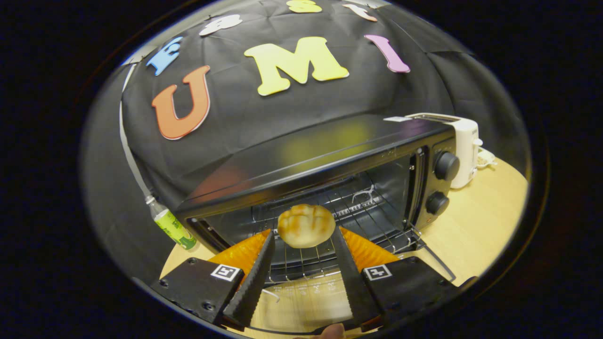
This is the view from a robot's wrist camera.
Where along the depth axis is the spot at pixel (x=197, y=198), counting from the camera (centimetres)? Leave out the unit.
12
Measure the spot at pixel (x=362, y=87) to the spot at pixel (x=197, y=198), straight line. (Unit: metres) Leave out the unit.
0.59
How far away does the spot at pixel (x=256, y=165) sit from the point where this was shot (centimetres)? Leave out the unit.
16
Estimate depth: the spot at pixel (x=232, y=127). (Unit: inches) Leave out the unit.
17
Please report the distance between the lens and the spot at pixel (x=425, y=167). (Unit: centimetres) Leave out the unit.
12
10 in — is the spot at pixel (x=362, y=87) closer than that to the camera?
No
